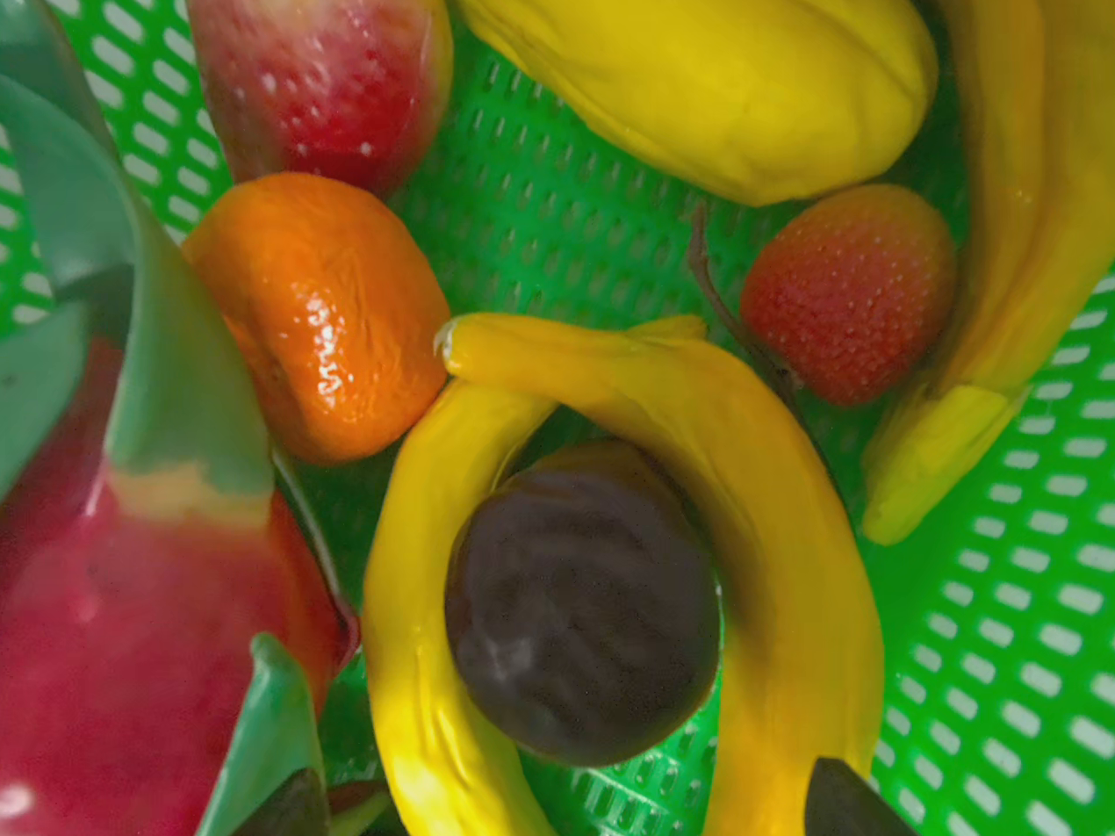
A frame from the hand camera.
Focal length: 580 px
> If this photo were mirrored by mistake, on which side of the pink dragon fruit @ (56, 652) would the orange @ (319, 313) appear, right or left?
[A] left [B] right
[A] left
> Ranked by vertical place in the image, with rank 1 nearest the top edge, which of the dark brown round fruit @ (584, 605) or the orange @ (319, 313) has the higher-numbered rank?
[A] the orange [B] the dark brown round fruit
[B] the dark brown round fruit
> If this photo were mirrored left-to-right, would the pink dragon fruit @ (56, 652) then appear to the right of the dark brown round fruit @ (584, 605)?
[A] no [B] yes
[B] yes
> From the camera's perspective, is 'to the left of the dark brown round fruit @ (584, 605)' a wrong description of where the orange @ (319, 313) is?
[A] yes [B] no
[B] no
